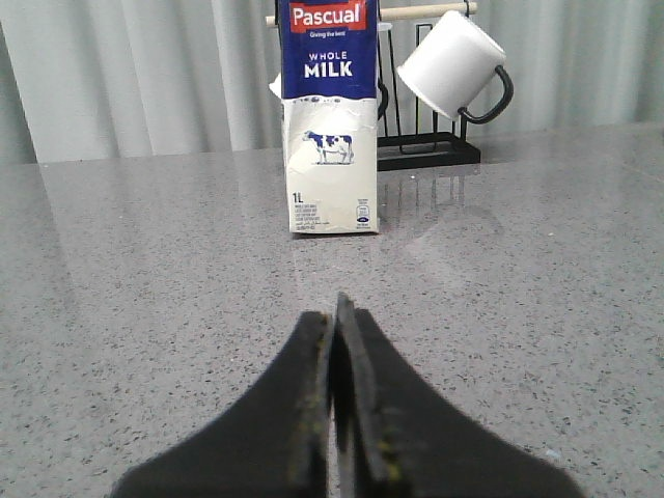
The scene depth at pixel (532, 465) is 0.06 metres.
Pixel (312, 440) has a depth from the camera of 0.07 metres.
Pixel (273, 121) appears at a camera distance of 0.76 metres.
